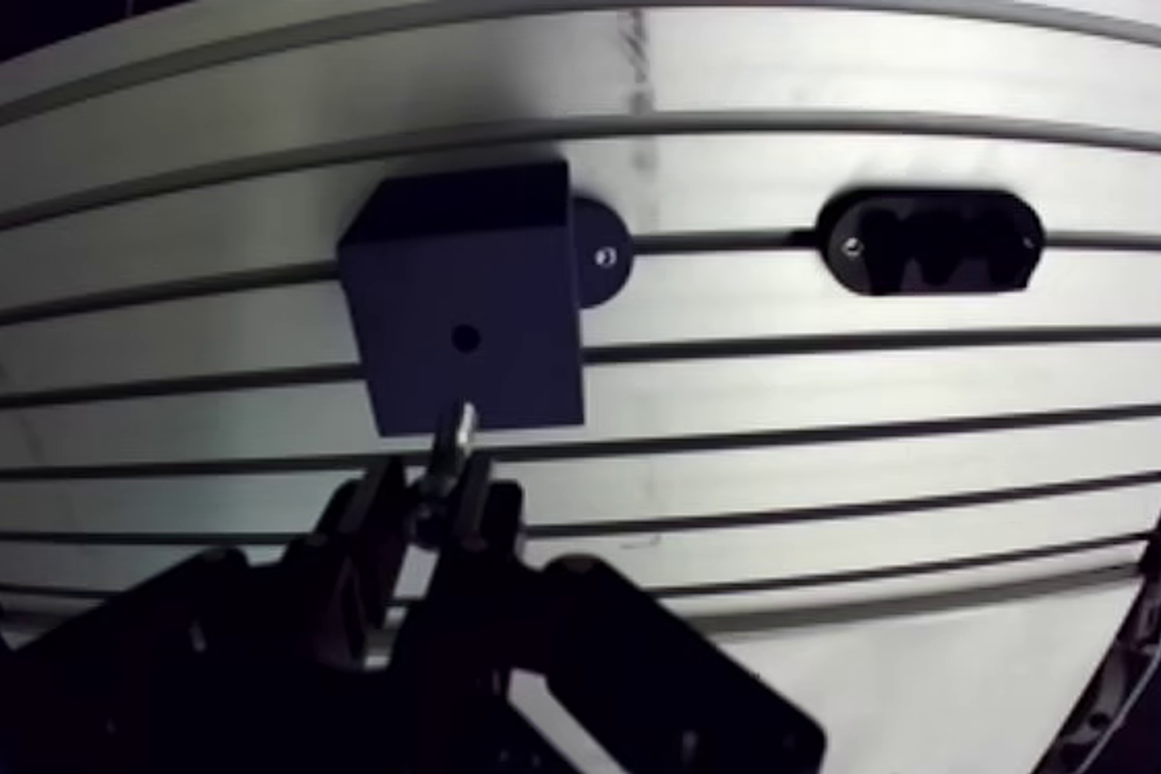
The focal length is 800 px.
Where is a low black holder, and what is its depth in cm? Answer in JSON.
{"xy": [479, 253], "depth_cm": 24.1}
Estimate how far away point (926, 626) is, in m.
0.430
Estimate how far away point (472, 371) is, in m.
0.264
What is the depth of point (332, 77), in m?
0.273
